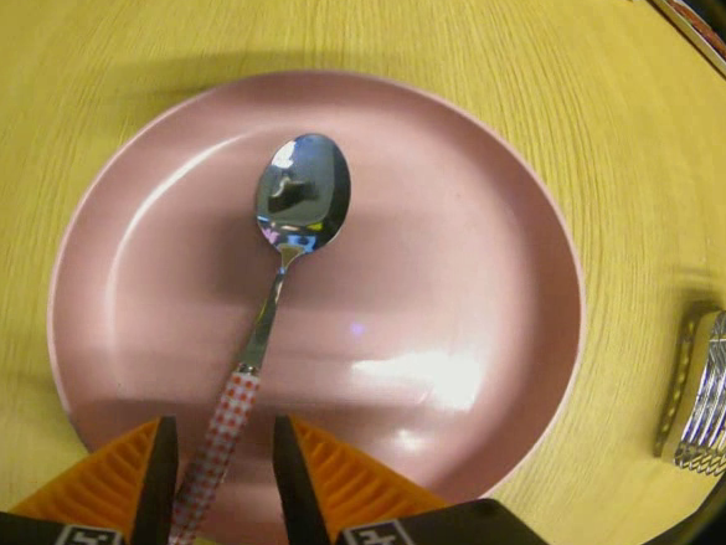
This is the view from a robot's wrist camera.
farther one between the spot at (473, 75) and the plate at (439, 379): spot at (473, 75)
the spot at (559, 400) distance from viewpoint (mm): 132
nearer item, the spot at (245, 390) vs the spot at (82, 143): spot at (245, 390)
